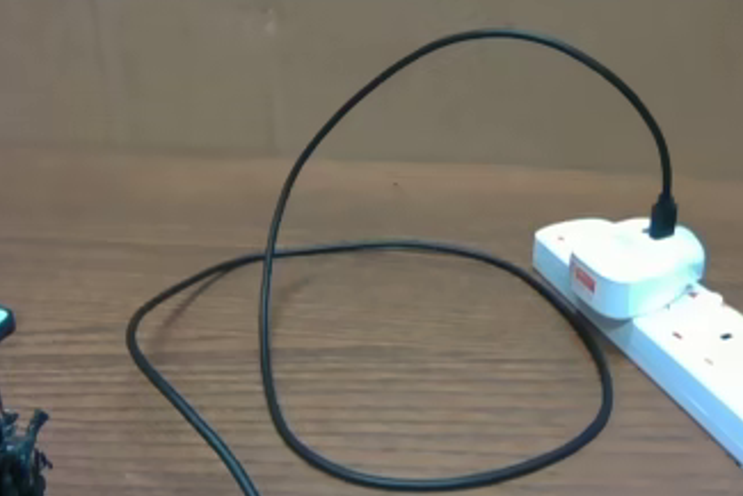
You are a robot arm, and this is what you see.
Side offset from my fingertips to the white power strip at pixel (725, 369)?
Right: 0.149 m
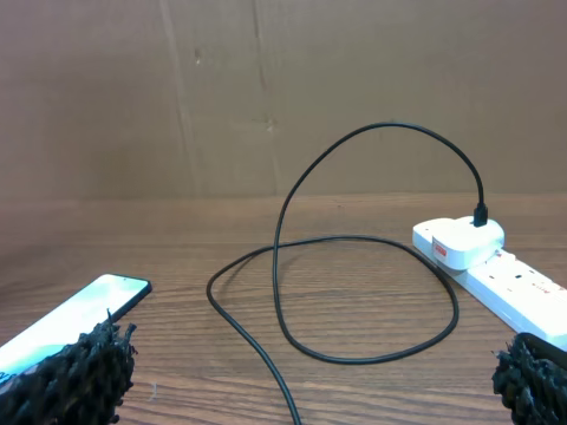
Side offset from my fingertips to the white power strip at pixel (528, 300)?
Right: 0.178 m
